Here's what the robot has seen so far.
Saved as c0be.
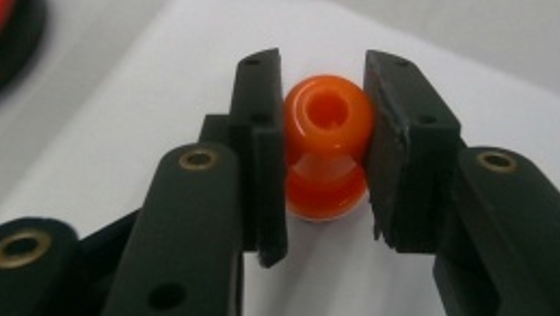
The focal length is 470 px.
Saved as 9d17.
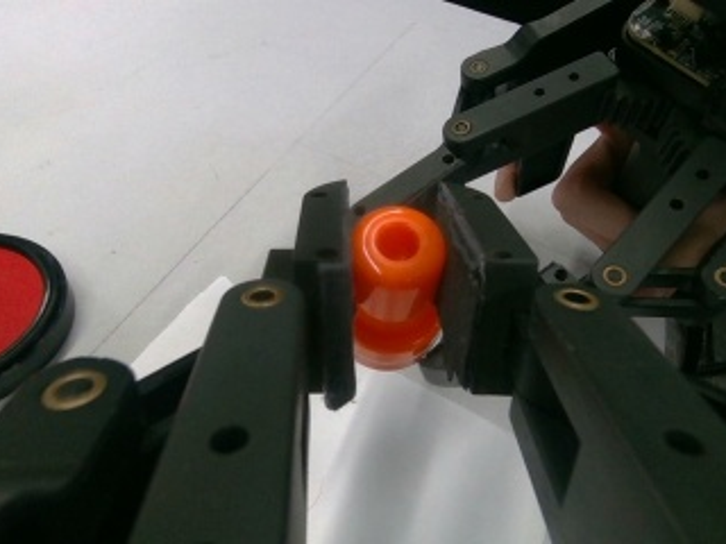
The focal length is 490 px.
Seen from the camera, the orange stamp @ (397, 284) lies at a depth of 3.8 inches.
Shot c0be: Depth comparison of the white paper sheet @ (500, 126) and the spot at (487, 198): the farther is the white paper sheet @ (500, 126).
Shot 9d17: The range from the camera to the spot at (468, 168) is 5.7 inches.
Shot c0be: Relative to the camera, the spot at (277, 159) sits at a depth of 3.1 inches.
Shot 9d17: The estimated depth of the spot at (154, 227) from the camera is 8.3 inches.
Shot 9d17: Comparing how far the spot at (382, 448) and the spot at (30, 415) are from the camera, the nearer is the spot at (30, 415).
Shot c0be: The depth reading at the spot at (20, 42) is 5.2 inches.
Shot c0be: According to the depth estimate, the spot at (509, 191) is 2.7 inches from the camera.
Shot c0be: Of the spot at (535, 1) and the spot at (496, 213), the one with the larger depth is the spot at (535, 1).
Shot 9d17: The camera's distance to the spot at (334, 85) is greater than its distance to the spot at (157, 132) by 2.1 inches.
